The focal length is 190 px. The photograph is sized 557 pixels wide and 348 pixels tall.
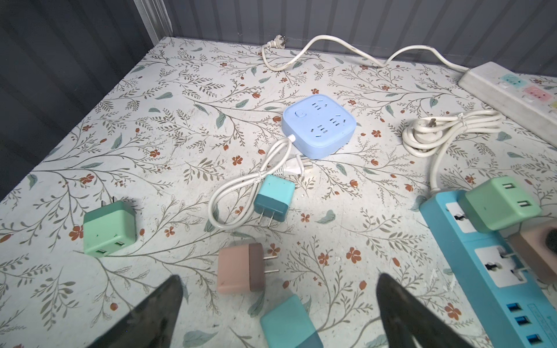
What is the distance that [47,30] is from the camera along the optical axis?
31.1cm

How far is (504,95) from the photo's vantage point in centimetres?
35.2

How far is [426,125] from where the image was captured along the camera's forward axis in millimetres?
299

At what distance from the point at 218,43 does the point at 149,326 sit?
0.554 meters

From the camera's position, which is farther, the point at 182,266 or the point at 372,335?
the point at 182,266

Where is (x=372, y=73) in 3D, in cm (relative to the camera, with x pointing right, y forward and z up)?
(20.7, 42.9, 20.6)

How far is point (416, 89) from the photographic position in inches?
15.72

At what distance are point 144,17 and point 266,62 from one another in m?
0.333

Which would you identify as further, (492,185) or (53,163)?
(53,163)

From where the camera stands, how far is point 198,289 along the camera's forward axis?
0.207 metres

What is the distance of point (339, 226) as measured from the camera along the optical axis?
0.246 m

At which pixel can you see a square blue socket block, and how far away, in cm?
(319,125), 29.7 cm

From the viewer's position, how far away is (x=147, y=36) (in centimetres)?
50.4

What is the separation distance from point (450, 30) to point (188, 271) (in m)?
0.665

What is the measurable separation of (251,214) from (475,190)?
0.828 ft

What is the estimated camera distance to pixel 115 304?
7.83 inches

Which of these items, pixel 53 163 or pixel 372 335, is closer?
pixel 372 335

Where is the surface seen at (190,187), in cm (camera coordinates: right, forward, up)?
(-12.3, 27.2, -1.7)

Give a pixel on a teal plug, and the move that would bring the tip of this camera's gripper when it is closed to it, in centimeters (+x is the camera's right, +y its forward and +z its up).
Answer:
[289, 322], offset (1.0, 7.9, -7.2)
